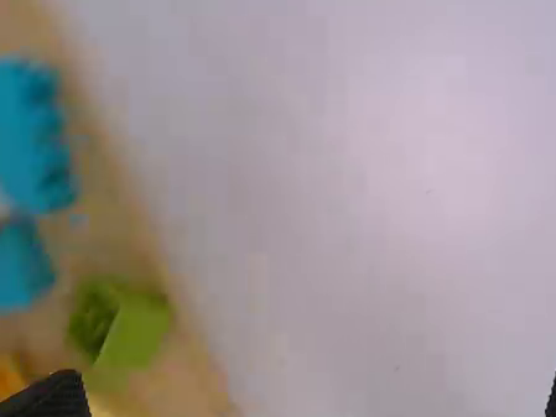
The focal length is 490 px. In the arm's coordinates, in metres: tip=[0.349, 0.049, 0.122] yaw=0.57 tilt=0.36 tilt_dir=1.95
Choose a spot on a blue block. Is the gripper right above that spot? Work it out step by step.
Blue block: pixel (0, 270)
Where the gripper would land: (297, 253)
Gap right in the picture: about -0.128 m
Gap up in the picture: about 0.002 m
Picture right, in the arm's axes = (cos(yaw), sin(yaw)) = (cos(0.57), sin(0.57)) = (0.842, 0.540)
Picture up, in the arm's axes = (-sin(yaw), cos(yaw)) = (-0.540, 0.842)
Move = gap right * picture right + gap up * picture up = -0.128 * (0.842, 0.540) + 0.002 * (-0.540, 0.842) = (-0.109, -0.067) m
Goal = tip + move = (0.349, 0.049) + (-0.109, -0.067) = (0.240, -0.018) m
Distance to move = sqrt((-0.109)^2 + (-0.067)^2) = 0.128 m
Lined up (within 0.02 m)? 0.128 >= 0.02, so no
